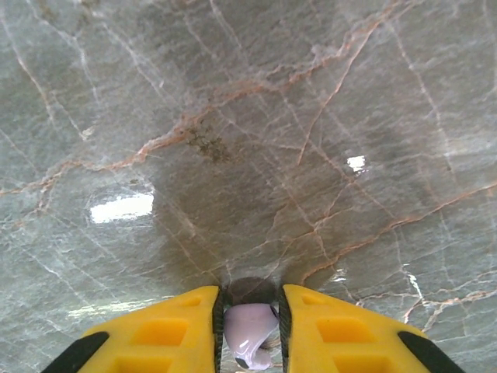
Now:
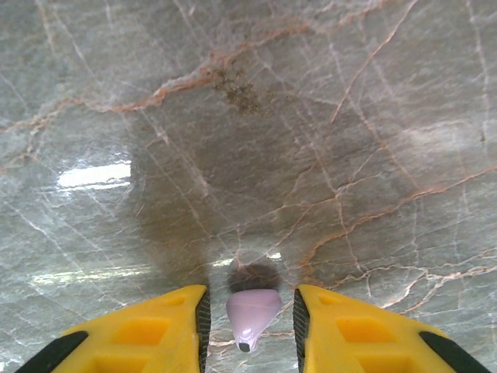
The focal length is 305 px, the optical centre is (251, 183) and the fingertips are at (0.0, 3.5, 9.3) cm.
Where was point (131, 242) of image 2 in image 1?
[133, 280]
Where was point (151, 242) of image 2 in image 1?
[150, 279]
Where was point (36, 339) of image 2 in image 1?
out of view
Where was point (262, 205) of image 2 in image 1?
[246, 241]
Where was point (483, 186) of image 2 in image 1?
[460, 212]
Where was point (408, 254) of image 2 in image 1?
[399, 281]
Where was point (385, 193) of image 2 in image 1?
[362, 225]
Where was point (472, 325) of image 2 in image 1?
[486, 353]
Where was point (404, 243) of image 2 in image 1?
[392, 271]
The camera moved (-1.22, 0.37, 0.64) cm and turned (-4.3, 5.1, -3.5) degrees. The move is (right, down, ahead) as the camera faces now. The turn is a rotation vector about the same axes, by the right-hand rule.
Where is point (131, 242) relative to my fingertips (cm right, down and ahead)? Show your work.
In image 1: (133, 280)
Lens distortion: small
Corrected for the turn = (133, 280) rotated by (4.3, -5.1, 3.5) degrees = (98, 250)
Disparity in x = 98 - 131 = -33 px
Pixels from centre = 98 - 251 = -153 px
Depth = (focal length * move right - pixels from centre * move ahead) / disparity = (305 * (-1.22) - (-153) * 0.64) / (-33) = (-372.1 - (-97.92)) / (-33) = -274.18 / (-33) = 8.3 cm
Right of the camera = (x - centre x) * depth / focal length = (131 - 251) * 8.3 / 305 = -3.3 cm
Down from the camera = (y - centre y) * depth / focal length = (242 - 183) * 8.3 / 305 = 1.6 cm
Offset = (right, down, depth) - fingertips = (-3.3, 1.6, 8.3) - (0.0, 3.5, 9.3) = (-3.3, -1.9, -1.0) cm
Would the fingertips close on that exact spot? no
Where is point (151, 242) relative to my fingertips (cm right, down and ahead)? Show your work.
In image 1: (150, 279)
Lens distortion: small
Corrected for the turn = (150, 279) rotated by (4.3, -5.1, 3.5) degrees = (116, 250)
Disparity in x = 116 - 151 = -35 px
Pixels from centre = 116 - 251 = -135 px
Depth = (focal length * move right - pixels from centre * move ahead) / disparity = (305 * (-1.22) - (-135) * 0.64) / (-35) = (-372.1 - (-86.4)) / (-35) = -285.7 / (-35) = 8.2 cm
Right of the camera = (x - centre x) * depth / focal length = (151 - 251) * 8.2 / 305 = -2.7 cm
Down from the camera = (y - centre y) * depth / focal length = (242 - 183) * 8.2 / 305 = 1.6 cm
Offset = (right, down, depth) - fingertips = (-2.7, 1.6, 8.2) - (0.0, 3.5, 9.3) = (-2.7, -1.9, -1.1) cm
Would the fingertips close on that exact spot? no
